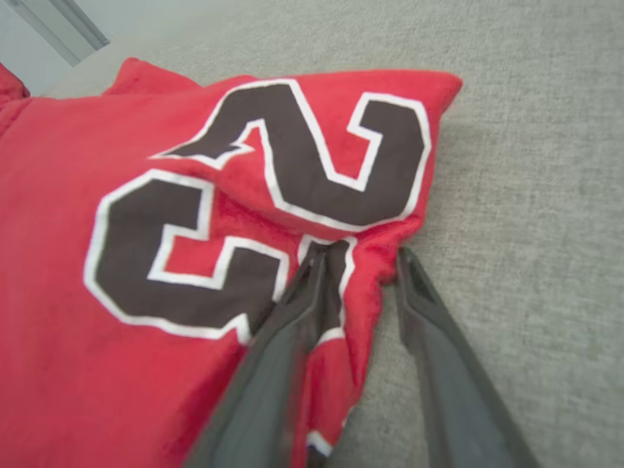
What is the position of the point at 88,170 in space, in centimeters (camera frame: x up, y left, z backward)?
(2.1, 7.5, -11.4)

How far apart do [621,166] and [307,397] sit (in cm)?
10.5

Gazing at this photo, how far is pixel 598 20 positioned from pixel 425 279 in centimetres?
13.0

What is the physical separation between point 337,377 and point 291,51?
178 millimetres

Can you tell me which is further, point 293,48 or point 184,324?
point 293,48

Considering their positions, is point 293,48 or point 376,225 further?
point 293,48

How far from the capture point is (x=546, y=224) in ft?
0.26

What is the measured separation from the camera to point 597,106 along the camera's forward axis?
0.294 ft

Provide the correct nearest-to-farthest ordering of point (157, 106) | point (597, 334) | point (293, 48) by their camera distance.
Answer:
point (597, 334) → point (157, 106) → point (293, 48)

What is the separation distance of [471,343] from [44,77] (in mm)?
1195

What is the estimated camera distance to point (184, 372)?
0.285ft

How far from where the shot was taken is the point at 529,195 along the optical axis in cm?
8.5

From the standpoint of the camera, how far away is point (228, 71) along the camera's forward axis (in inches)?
7.99

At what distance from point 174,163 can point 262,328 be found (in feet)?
0.18

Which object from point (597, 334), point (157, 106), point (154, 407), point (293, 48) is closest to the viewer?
point (597, 334)

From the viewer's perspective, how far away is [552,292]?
71 mm

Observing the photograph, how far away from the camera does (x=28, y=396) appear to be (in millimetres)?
99

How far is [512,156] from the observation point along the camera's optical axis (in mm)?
93

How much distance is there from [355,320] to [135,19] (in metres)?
1.07

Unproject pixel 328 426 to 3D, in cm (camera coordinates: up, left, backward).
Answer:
(-4.7, -0.4, -7.7)

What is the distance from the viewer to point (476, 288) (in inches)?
3.13

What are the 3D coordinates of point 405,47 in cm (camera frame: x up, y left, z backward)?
(8.8, -4.4, -14.5)
